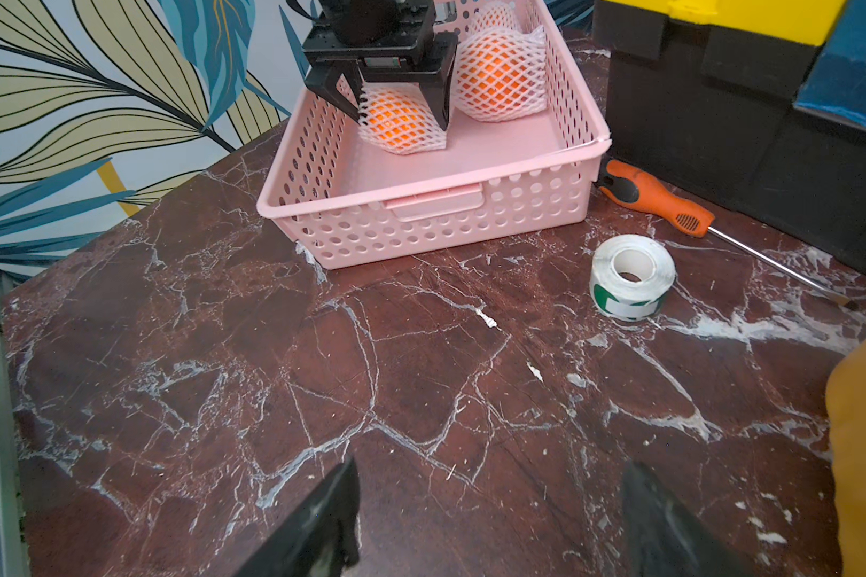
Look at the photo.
**Question:** Would shifting the gripper to the left, as the camera sees it, shrink its sideways misalignment with the tape roll?
**Answer:** no

**Question:** With the gripper at the image centre, which of its sides is more likely to bump the tape roll, left or right?
**Answer:** right

